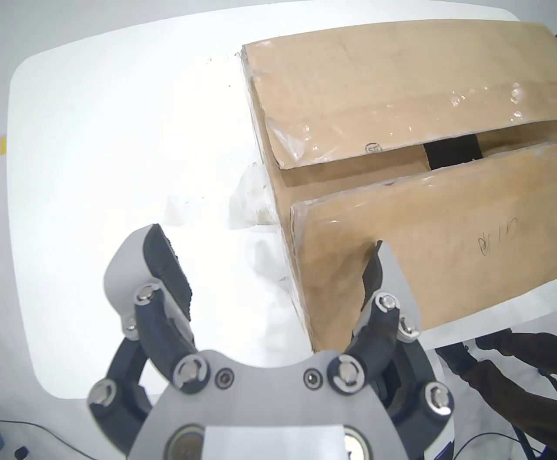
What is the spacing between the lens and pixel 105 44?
311mm

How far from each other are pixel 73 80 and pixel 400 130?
48.3 cm

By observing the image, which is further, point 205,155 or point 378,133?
point 205,155

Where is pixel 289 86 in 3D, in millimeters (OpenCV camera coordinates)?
(12, -107, 149)

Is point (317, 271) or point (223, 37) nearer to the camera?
point (317, 271)

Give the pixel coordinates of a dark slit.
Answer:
(453, 152)

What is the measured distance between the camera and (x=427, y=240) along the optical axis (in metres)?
0.128

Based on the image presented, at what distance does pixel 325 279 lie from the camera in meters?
0.124

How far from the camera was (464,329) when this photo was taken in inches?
12.69

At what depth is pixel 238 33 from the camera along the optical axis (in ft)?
1.038

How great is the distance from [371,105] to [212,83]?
0.272 metres

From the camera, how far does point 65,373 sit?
0.991 feet

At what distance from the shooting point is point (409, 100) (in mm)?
149

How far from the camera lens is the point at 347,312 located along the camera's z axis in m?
0.130

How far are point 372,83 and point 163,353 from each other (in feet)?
0.672

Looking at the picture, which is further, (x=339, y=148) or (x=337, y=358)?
(x=339, y=148)

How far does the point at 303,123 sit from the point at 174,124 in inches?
10.06

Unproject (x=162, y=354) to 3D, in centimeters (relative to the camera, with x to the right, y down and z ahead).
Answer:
(-3.5, 3.9, 6.5)
